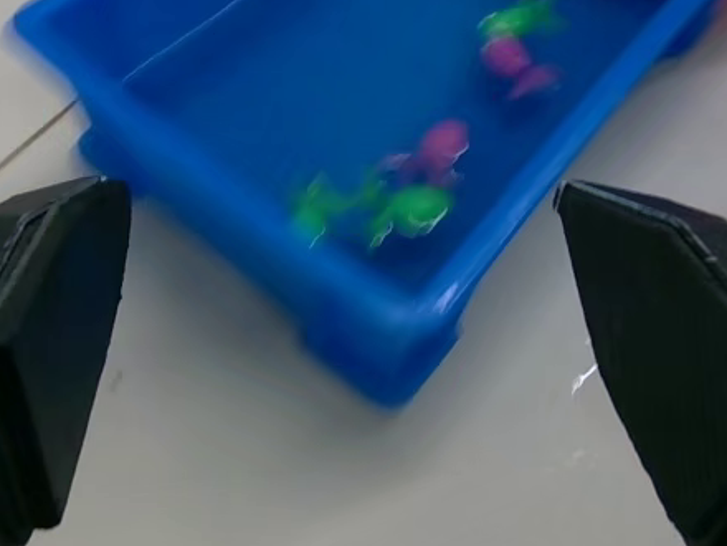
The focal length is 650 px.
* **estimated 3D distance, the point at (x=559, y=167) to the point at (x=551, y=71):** 11 cm
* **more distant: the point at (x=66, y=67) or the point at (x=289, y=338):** the point at (x=289, y=338)
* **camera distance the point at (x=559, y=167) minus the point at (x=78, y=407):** 13 cm
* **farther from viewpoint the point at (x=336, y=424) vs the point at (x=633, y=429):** the point at (x=336, y=424)
